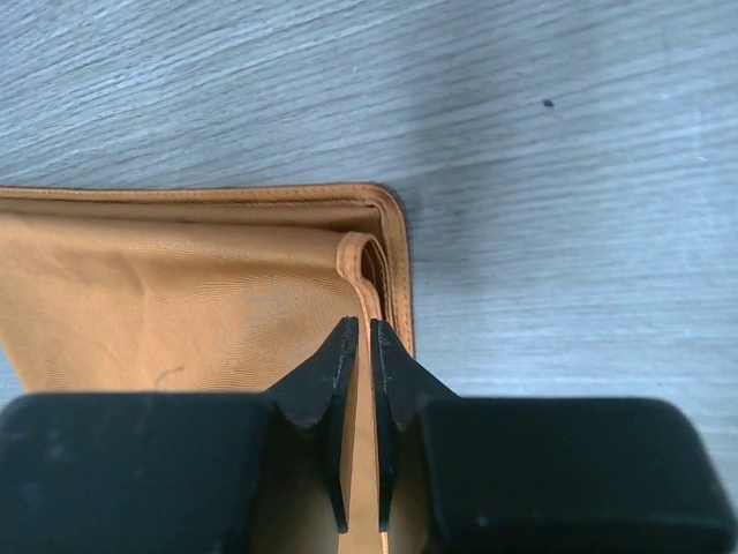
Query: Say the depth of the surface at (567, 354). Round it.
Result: 16 centimeters
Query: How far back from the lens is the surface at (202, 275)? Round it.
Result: 20 centimeters
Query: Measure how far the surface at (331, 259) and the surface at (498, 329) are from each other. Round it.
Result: 7 centimeters
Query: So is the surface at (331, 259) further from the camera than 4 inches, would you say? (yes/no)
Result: yes
